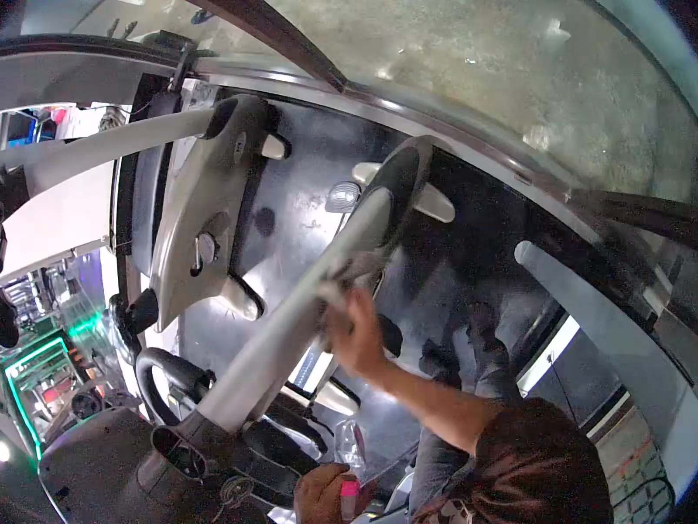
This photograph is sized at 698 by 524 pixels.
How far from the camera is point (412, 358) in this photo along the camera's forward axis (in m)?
1.249

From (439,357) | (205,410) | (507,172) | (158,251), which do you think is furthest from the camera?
(439,357)

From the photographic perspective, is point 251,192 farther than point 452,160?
Yes

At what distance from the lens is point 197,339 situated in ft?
6.003

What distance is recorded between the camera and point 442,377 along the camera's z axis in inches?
46.48

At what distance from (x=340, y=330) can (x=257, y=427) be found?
0.177 meters

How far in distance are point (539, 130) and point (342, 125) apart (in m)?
0.807

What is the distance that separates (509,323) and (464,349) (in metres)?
0.251

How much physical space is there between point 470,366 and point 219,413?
117.7 centimetres

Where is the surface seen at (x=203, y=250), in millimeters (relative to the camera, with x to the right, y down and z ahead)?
(-627, -52, 1044)

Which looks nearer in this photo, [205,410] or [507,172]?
[205,410]

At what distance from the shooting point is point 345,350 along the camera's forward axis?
14.57 inches

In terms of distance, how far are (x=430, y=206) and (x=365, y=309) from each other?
2.541ft

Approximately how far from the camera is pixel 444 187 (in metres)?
0.981

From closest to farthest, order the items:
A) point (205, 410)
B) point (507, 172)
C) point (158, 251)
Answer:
point (205, 410), point (507, 172), point (158, 251)

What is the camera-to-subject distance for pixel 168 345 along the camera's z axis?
192.8 cm

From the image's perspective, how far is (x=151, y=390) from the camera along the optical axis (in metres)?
0.328

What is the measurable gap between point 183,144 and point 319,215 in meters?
0.872

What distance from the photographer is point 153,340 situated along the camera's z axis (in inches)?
75.71

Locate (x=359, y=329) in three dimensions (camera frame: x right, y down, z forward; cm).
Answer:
(1.6, 9.5, 37.4)

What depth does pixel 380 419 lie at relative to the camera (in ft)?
5.383

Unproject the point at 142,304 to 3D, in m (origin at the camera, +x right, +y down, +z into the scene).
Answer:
(-0.878, 0.179, 0.891)
